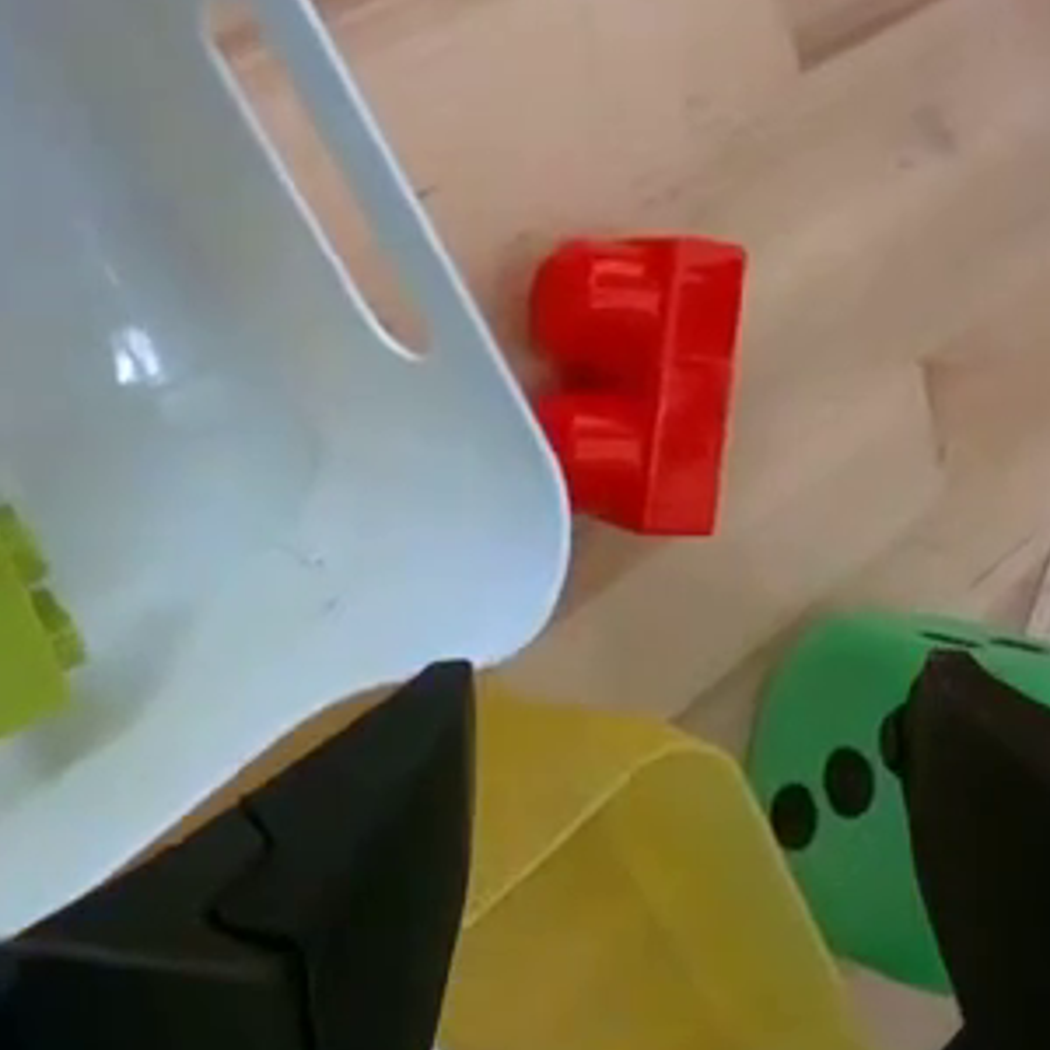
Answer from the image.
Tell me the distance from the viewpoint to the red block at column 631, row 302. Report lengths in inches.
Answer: About 9.3 in
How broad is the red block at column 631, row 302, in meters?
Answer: About 0.038 m
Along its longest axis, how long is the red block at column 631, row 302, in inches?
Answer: About 2.3 in
